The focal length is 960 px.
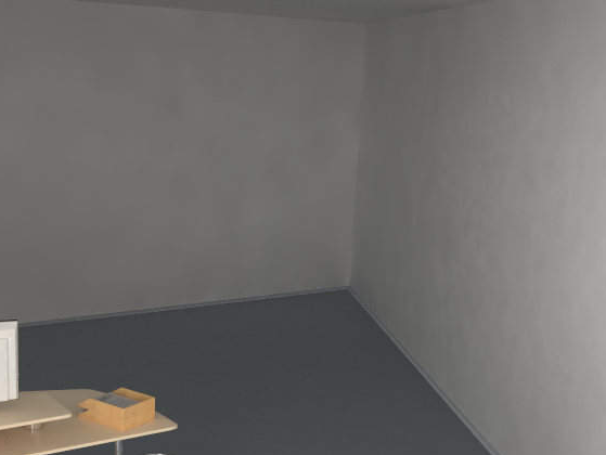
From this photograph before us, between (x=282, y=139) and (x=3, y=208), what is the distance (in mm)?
3094

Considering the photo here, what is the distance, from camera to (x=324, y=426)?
22.2 feet

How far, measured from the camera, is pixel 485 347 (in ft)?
22.0

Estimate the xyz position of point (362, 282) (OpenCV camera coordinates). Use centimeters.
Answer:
(65, 60, 1053)

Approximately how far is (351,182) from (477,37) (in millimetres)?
4073

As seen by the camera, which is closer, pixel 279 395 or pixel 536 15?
pixel 536 15

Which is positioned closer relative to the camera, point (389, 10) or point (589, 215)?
point (589, 215)

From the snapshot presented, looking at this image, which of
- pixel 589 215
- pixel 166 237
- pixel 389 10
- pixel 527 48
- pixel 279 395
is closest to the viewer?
pixel 589 215

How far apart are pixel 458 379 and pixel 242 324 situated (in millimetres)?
2781

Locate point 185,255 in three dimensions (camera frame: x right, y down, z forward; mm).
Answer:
(-1204, 285, 9845)

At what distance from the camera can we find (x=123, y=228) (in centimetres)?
938

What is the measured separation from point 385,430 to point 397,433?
0.09m

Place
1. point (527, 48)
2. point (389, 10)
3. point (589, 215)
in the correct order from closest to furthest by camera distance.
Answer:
point (589, 215) < point (527, 48) < point (389, 10)

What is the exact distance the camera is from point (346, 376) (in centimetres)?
793

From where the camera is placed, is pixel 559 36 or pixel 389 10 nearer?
pixel 559 36

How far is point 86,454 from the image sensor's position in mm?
6061

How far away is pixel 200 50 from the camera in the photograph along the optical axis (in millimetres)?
9578

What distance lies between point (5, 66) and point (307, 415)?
4132 mm

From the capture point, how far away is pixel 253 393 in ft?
24.2

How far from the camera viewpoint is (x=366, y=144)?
34.5 feet

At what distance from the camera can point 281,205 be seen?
10.4 metres

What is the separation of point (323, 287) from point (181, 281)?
187 cm

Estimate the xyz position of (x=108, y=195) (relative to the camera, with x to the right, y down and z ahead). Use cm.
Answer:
(-187, -31, 925)
